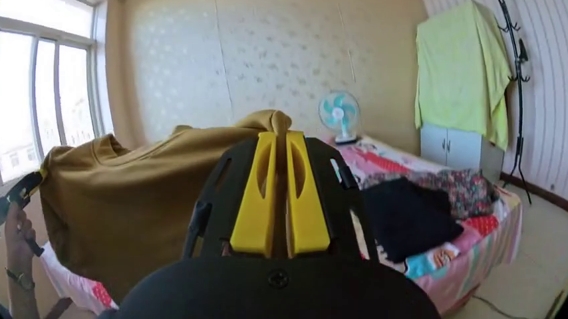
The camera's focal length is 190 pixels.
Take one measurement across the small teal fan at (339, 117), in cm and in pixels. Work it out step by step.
True span ≈ 30.9 cm
Edge pixels: (320, 117), (358, 117)
Apparent span = 358 - 320 = 38 px
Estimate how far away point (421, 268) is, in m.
0.315
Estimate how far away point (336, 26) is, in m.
1.467
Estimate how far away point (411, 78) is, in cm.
154.0
